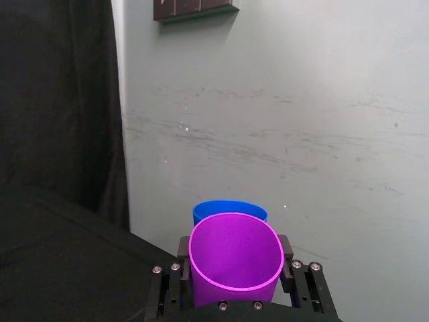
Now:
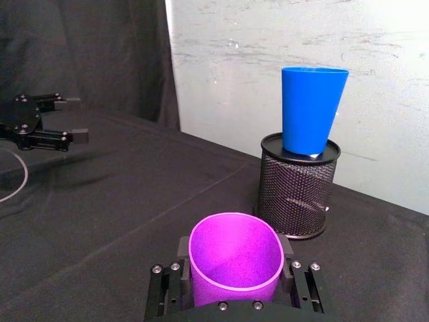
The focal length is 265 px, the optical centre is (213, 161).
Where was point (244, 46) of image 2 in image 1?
[194, 130]
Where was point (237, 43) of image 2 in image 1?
[187, 127]
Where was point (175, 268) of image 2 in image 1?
on the gripper
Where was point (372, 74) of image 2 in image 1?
[315, 172]
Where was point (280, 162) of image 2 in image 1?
out of view
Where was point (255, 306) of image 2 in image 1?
on the gripper
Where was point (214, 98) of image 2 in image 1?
[164, 177]
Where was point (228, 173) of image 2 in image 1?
hidden
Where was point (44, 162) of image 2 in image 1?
out of view
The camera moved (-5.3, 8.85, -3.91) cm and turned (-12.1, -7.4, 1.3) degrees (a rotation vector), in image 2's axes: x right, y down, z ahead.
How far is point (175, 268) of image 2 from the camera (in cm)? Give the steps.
Match in image 1: it moves with the camera, so can't triangulate
Estimated depth ≈ 14.1 cm
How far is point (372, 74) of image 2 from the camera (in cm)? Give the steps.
Match in image 1: (315, 172)
Lens distortion: small
Corrected for the turn = (315, 172) rotated by (12.1, 7.4, -1.3) degrees = (358, 112)
Shift in y = 112 - 74 = 38 px
Pixels from centre = 112 - 161 = -49 px
Depth = (focal length × move down - pixels from centre × move ahead) / shift = (265 × 8.85 - (-49) × (-3.91)) / 38 = (2345.25 - 191.59) / 38 = 2153.66 / 38 = 56.7 cm
